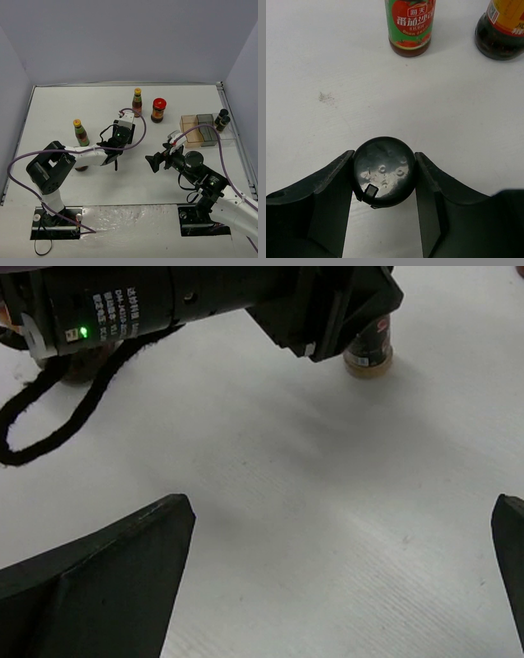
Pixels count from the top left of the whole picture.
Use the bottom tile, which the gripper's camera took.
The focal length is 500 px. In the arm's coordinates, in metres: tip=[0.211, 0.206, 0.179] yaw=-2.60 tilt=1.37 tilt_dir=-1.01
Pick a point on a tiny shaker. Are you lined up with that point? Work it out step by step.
Tiny shaker: pixel (368, 350)
Where the gripper would land if it went straight down: (375, 613)
Gap right in the image ≈ 0.004 m
Gap up in the image ≈ 0.171 m
Image right, in the arm's axes = (cos(yaw), sin(yaw)) = (cos(-2.60), sin(-2.60)) = (-0.857, -0.516)
Image up, in the arm's axes = (-sin(yaw), cos(yaw)) = (0.516, -0.857)
Move = gap right * image right + gap up * image up = 0.004 * (-0.857, -0.516) + 0.171 * (0.516, -0.857) = (0.085, -0.149) m
Target = tip + move = (0.211, 0.206) + (0.085, -0.149) = (0.296, 0.057) m
Length of the move = sqrt(0.085^2 + (-0.149)^2) = 0.172 m
Lined up (within 0.02 m)? 0.172 >= 0.02, so no
